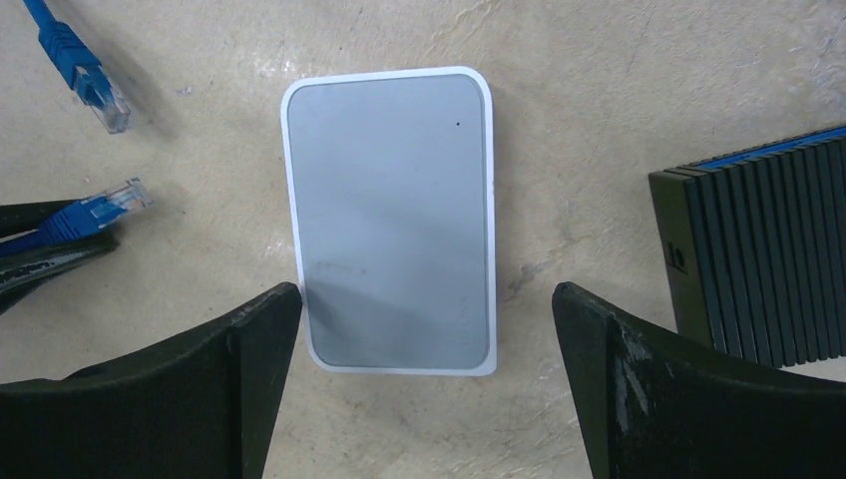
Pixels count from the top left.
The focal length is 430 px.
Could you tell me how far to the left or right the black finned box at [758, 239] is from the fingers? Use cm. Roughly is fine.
The off-center distance of the black finned box at [758, 239] from the gripper centerline is 10 centimetres right.
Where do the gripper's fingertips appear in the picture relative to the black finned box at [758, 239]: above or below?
The gripper's fingertips appear below the black finned box at [758, 239] in the picture.
